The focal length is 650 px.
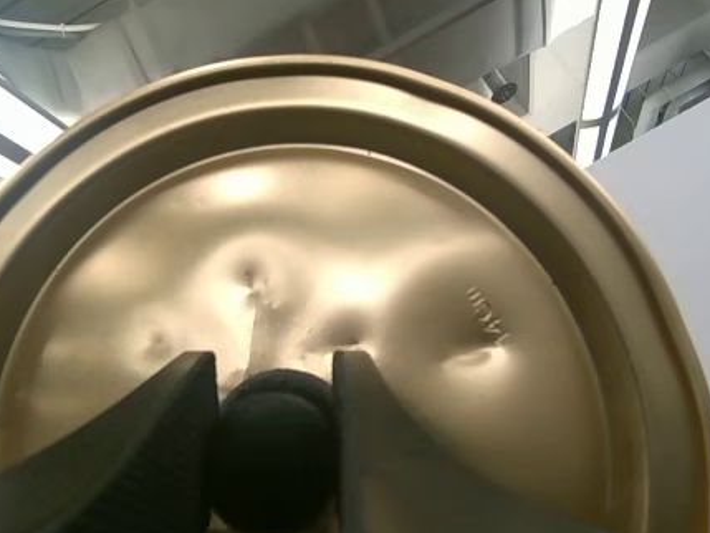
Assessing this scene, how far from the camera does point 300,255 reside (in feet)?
0.467

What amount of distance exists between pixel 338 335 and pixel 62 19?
5.024 ft

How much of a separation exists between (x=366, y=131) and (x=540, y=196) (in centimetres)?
4.0

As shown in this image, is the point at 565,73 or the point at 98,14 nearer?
the point at 98,14

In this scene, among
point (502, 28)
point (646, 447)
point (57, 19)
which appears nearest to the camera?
point (646, 447)

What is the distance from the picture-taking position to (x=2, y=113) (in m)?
0.986

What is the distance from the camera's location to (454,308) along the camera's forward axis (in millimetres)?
140

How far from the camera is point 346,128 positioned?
14.4cm

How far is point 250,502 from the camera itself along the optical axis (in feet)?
0.374

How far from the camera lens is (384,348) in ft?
0.455

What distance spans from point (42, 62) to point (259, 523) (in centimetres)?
161.1

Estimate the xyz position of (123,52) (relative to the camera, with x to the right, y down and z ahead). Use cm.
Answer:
(-56.9, -52.6, 152.8)

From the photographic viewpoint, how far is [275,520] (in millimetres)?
113

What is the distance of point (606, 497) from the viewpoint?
0.135 meters

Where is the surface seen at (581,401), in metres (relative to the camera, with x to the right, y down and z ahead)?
(0.047, 0.028, 0.138)

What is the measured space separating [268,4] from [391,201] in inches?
61.08

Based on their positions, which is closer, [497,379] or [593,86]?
[497,379]

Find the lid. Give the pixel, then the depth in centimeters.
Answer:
[350, 240], 14.3 centimeters
